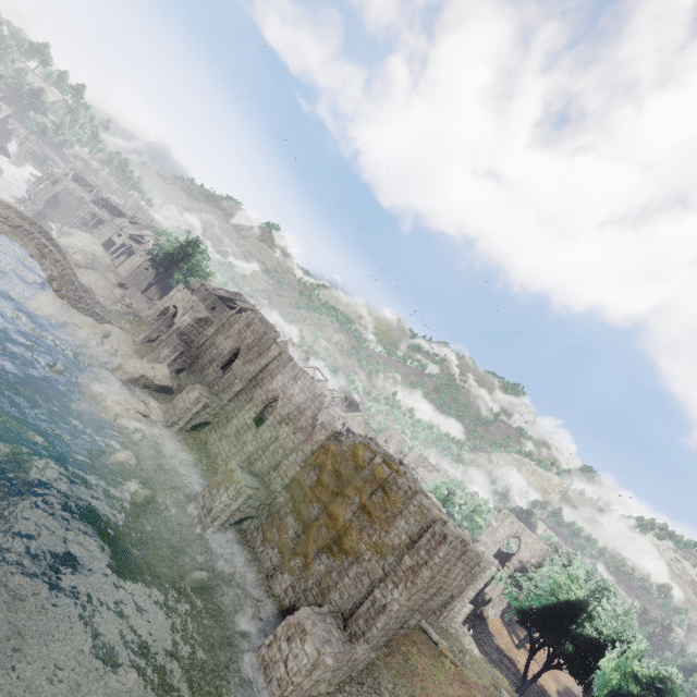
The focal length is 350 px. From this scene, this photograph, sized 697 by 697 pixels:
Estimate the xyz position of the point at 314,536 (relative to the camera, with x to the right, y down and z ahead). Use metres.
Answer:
(-1.96, 10.76, 19.95)

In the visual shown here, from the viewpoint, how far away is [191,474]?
79.0 ft

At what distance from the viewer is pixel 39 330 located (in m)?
27.1

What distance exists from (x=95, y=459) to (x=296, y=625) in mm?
14057

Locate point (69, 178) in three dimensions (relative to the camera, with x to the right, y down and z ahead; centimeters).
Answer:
(-6017, -3671, 7506)

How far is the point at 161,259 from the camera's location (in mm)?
54188

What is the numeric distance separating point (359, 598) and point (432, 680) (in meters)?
6.91

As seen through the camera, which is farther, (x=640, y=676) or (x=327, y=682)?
(x=640, y=676)

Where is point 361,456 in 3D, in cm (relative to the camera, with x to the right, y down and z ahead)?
(78, 673, 2166)

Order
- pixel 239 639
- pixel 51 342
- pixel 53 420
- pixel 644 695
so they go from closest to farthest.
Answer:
pixel 239 639, pixel 53 420, pixel 644 695, pixel 51 342

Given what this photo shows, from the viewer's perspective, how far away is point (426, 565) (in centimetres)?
1694

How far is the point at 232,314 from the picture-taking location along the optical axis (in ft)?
120

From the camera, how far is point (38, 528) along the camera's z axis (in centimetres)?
1412

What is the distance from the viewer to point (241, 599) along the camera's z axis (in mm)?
17719

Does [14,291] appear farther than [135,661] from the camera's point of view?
Yes

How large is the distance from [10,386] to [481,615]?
153 ft

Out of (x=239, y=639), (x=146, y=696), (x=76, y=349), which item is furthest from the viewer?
(x=76, y=349)

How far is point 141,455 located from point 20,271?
2517 centimetres

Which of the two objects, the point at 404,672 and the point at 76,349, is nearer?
the point at 404,672

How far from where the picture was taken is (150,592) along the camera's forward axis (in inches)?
593

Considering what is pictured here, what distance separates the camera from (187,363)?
115 feet

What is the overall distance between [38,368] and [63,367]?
4.39 feet

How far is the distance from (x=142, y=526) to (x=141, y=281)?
55472 millimetres
